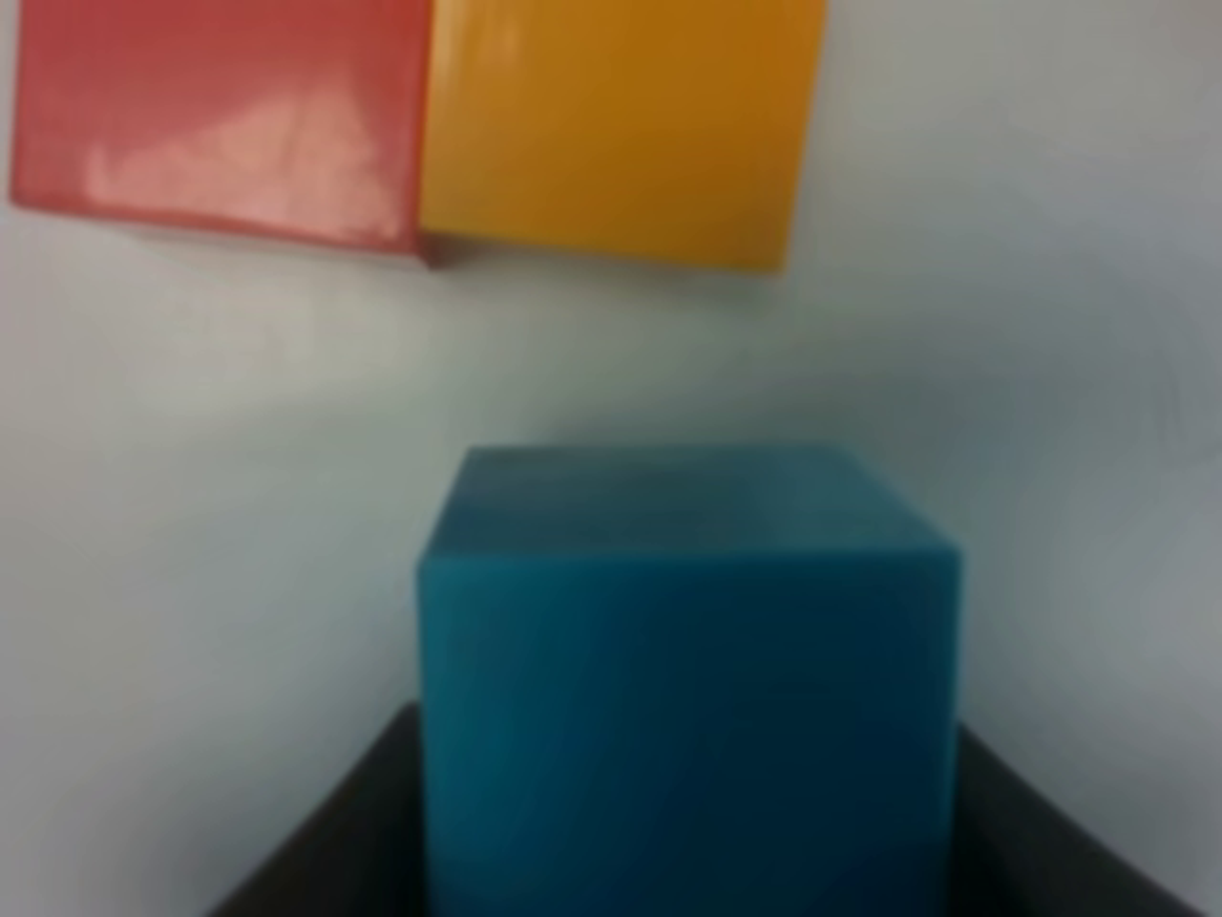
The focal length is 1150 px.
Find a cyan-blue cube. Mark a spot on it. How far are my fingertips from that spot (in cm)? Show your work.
Where the fingertips would meet: at (651, 760), depth ≈ 12.0 cm
Cyan-blue cube: at (688, 669), depth ≈ 8.9 cm
Forward = object depth - fingertip depth = 8.9 - 12.0 = -3.1 cm
Right of the fingertips ≈ 0.2 cm
Down from the fingertips ≈ -1.5 cm
Straight-line distance = sqrt(forward^2 + right^2 + down^2) = sqrt((-3.1)^2 + 0.2^2 + (-1.5)^2) = 3.4 cm
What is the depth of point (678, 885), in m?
0.093
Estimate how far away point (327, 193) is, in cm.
11.8
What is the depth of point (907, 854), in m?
0.094
